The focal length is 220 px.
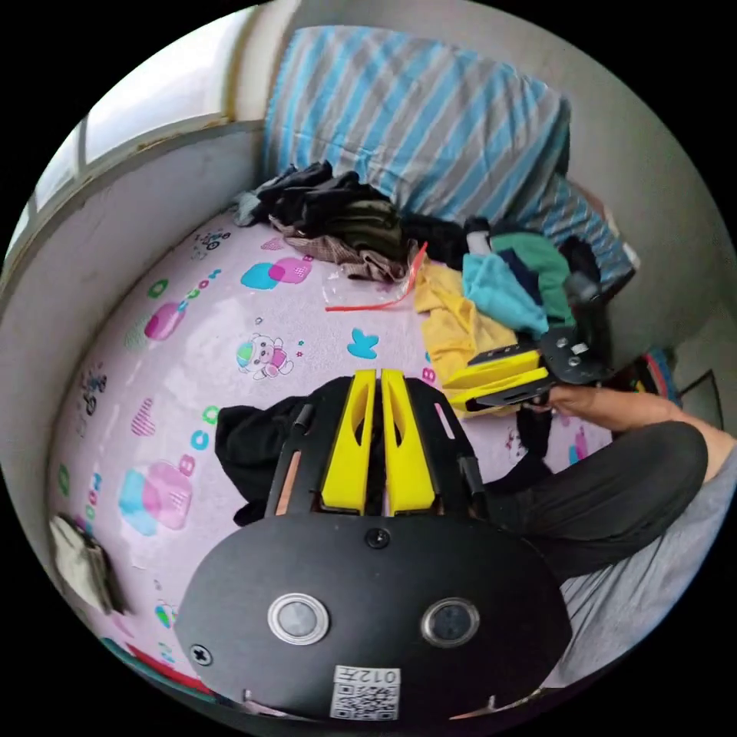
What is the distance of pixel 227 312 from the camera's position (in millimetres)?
498

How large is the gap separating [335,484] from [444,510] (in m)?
0.036

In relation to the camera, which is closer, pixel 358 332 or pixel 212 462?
pixel 212 462

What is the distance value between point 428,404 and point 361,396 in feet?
0.106

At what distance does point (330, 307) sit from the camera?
0.590 metres

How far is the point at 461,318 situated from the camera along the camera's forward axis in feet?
1.991

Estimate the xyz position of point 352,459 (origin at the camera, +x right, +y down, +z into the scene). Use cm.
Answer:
(-0.7, 3.0, 7.4)

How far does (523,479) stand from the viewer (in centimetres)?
50.0

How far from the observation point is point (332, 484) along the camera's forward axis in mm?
66

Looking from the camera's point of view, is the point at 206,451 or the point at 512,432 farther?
the point at 512,432

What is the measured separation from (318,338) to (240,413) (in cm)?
26.2

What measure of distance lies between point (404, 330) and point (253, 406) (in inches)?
17.61

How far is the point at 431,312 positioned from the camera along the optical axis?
0.660 metres

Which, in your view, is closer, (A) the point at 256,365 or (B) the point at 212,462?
(B) the point at 212,462

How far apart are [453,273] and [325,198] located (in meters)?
0.516

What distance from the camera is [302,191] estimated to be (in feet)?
1.586

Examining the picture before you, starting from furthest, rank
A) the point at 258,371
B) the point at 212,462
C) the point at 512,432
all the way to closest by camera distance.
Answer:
1. the point at 512,432
2. the point at 258,371
3. the point at 212,462

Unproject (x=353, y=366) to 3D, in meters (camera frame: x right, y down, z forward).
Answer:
(-0.047, -0.019, 0.523)

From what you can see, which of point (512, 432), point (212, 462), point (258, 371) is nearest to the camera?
point (212, 462)

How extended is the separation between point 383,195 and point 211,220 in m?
0.787

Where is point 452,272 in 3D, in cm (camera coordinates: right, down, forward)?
(30.0, -38.2, 73.4)

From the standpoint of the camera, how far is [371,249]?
662 mm

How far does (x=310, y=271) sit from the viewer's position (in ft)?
2.100
